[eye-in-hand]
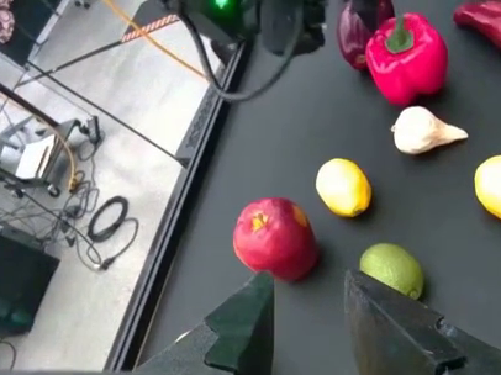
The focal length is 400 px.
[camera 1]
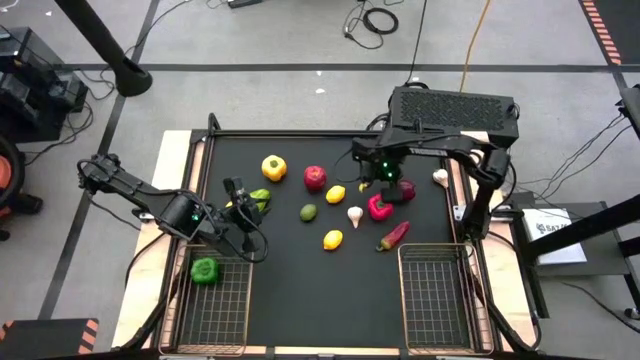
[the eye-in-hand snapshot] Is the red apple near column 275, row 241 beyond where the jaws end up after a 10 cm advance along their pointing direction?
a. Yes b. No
a
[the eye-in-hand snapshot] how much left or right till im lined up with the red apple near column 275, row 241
0.9 cm to the left.
